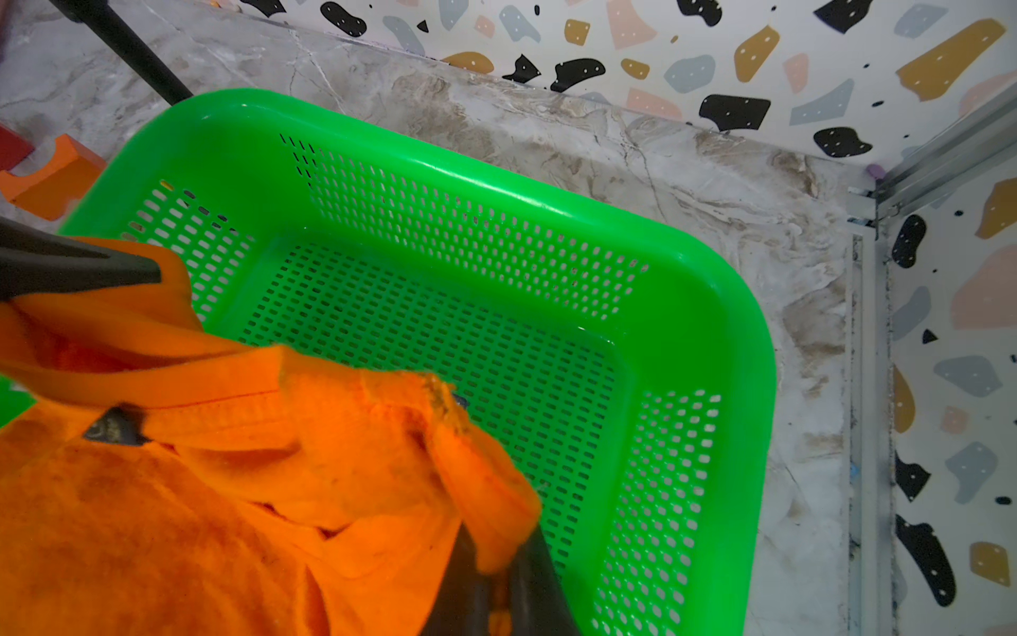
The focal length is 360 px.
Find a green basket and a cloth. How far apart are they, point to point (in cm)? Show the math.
Green basket: at (365, 248), depth ~ 29.4 cm
Cloth: at (167, 518), depth ~ 14.1 cm
Gap across the image ~ 12.9 cm
Depth gap = 29.4 - 14.1 = 15.3 cm
Distance = sqrt(gap across the image**2 + depth gap**2) = sqrt(12.9**2 + 15.3**2) = 20.0 cm
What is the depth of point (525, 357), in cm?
26.9
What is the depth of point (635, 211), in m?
0.307
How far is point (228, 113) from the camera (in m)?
0.219
